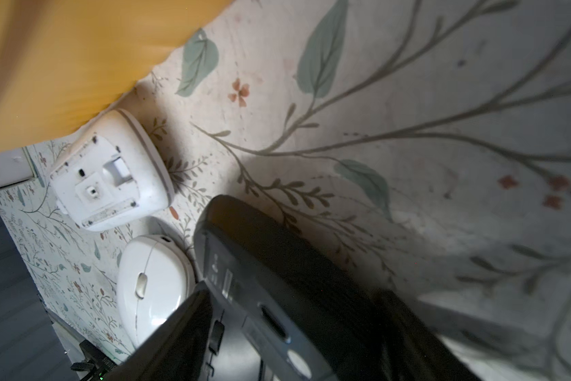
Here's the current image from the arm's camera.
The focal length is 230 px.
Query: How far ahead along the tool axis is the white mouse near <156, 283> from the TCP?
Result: Roughly 0.038 m.
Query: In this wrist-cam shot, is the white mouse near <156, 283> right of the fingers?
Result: No.
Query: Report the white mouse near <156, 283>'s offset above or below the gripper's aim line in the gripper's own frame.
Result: Down 0.037 m.
